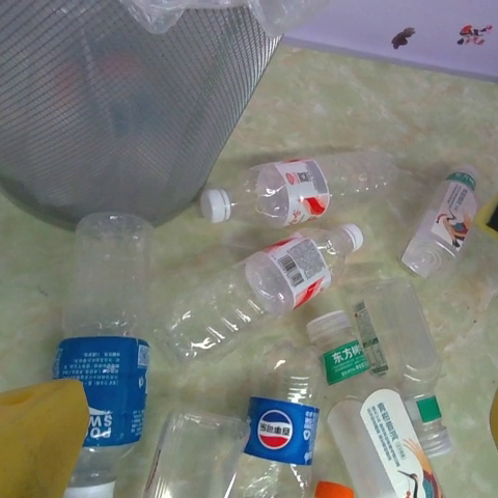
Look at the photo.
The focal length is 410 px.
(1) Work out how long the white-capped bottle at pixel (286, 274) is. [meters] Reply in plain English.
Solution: Measured end to end, the white-capped bottle at pixel (286, 274) is approximately 0.219 meters.
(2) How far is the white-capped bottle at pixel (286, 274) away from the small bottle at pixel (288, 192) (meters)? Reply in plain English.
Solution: Taking depth into account, the white-capped bottle at pixel (286, 274) and the small bottle at pixel (288, 192) are 0.088 meters apart.
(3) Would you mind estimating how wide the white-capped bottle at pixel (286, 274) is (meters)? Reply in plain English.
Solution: The physical width of the white-capped bottle at pixel (286, 274) comes out to 0.056 meters.
